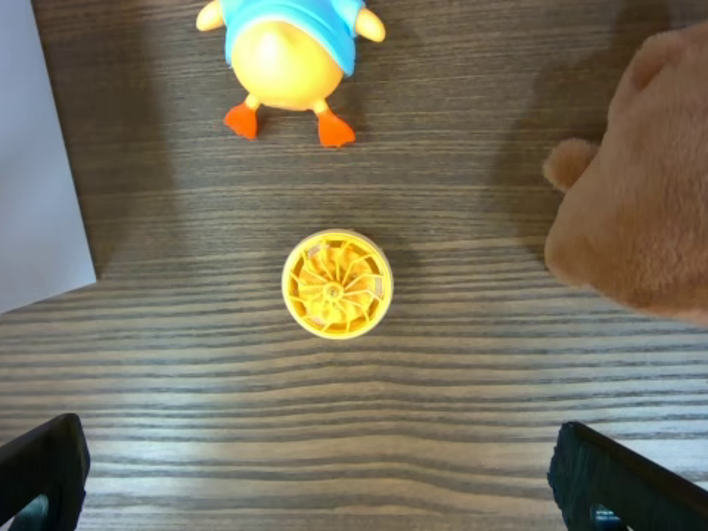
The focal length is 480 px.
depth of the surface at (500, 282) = 238 mm
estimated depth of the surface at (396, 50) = 224 mm
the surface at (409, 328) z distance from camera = 245 mm
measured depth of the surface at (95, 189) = 244 mm
